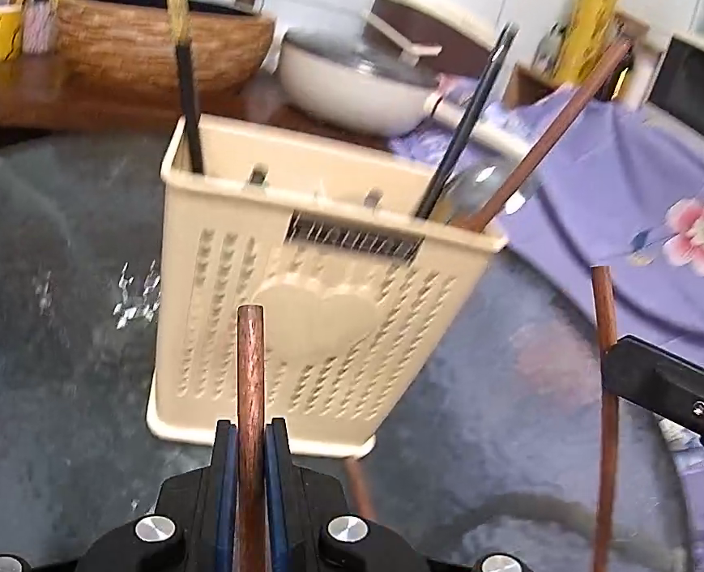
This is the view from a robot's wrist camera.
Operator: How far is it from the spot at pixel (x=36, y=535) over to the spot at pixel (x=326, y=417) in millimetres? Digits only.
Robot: 162
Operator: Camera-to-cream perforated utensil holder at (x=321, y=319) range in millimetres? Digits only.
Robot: 211
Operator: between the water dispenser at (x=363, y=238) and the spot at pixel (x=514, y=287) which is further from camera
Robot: not found
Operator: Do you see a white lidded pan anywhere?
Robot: yes
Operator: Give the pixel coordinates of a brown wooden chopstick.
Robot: (x=250, y=361)
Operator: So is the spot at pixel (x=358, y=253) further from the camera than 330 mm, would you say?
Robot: no
